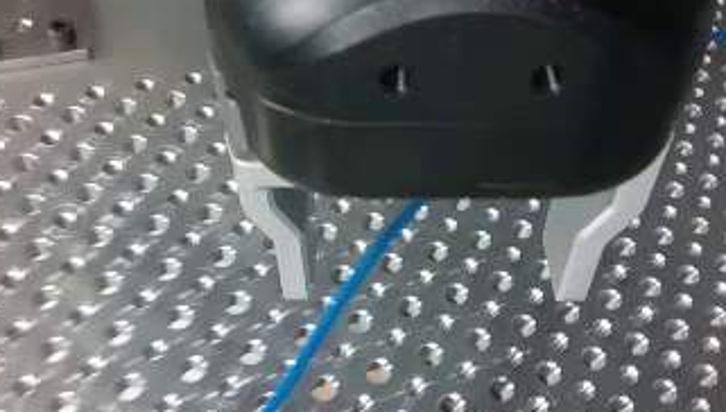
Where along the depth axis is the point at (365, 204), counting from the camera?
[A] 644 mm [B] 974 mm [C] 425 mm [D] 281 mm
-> D
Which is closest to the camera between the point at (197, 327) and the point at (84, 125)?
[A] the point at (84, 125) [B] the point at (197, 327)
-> B
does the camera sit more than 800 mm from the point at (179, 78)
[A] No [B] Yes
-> A
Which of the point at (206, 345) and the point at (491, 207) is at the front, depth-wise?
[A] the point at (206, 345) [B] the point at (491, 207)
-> A
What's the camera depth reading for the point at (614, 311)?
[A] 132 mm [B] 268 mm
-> B
